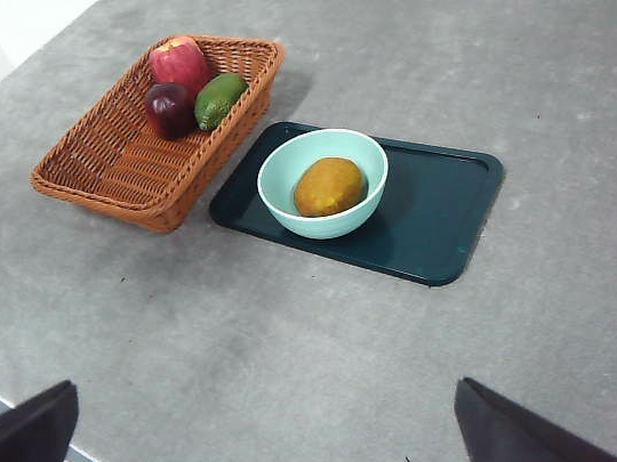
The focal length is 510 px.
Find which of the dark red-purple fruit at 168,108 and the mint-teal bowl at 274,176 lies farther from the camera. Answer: dark red-purple fruit
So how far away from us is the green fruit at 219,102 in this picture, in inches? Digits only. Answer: 22.8
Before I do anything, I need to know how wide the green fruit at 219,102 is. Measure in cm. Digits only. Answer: 4.1
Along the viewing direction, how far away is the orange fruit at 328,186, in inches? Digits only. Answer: 18.8
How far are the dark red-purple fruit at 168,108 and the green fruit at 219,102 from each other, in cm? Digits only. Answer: 6.1
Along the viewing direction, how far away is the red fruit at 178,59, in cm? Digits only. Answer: 61.8
